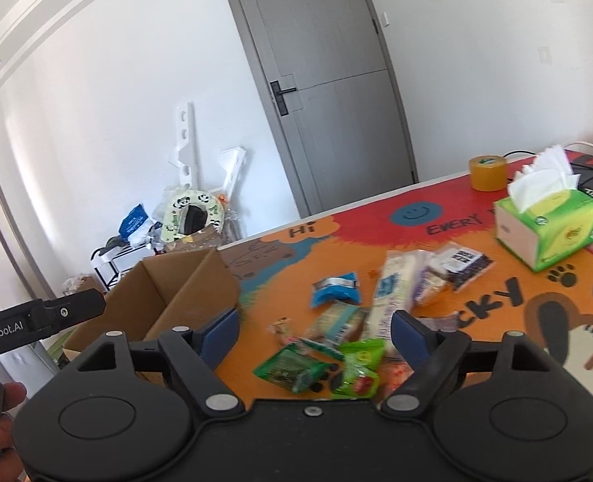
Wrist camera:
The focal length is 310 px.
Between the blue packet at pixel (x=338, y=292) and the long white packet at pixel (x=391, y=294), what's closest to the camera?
the long white packet

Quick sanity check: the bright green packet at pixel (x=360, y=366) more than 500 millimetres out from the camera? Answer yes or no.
no

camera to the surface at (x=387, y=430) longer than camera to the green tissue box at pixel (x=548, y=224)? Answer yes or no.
no

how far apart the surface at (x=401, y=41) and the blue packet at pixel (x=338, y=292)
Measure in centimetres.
approximately 167.6 centimetres

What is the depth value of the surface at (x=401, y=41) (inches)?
approximately 55.6 inches

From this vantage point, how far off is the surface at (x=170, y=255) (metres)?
approximately 0.418 metres

